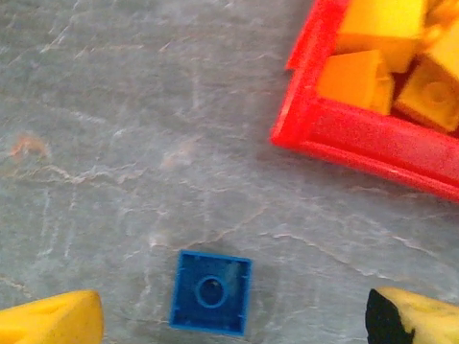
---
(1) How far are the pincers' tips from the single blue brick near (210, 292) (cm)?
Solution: My estimate: 7.2 cm.
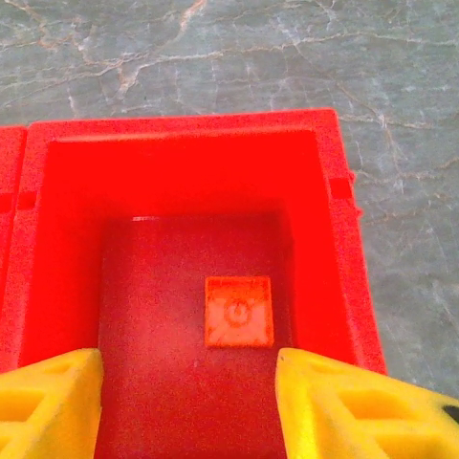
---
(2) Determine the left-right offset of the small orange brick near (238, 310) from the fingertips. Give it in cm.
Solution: Just about 2.3 cm right.
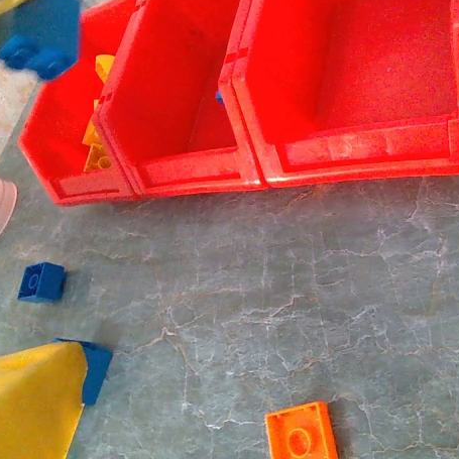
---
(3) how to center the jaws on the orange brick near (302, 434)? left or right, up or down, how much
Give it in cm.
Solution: Shift it 0.9 cm right and 11.3 cm down.
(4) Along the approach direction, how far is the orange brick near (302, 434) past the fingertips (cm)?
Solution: Estimated 6.0 cm.
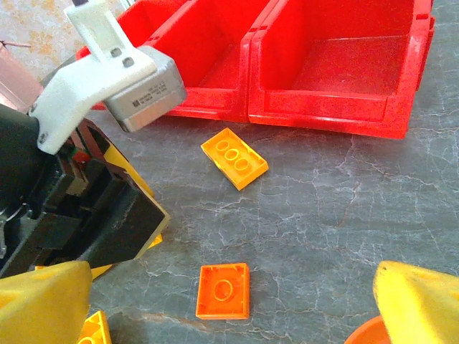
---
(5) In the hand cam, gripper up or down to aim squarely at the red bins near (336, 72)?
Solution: Shift up.
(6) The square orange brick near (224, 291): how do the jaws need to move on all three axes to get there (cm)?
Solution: You'd move 0.6 cm left, 7.6 cm down and 5.8 cm forward.
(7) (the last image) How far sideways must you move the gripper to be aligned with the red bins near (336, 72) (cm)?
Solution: 10.8 cm right to line up with the red bins near (336, 72).
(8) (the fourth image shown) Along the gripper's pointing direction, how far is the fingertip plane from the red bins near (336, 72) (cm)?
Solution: Roughly 23.6 cm ahead of the tips.
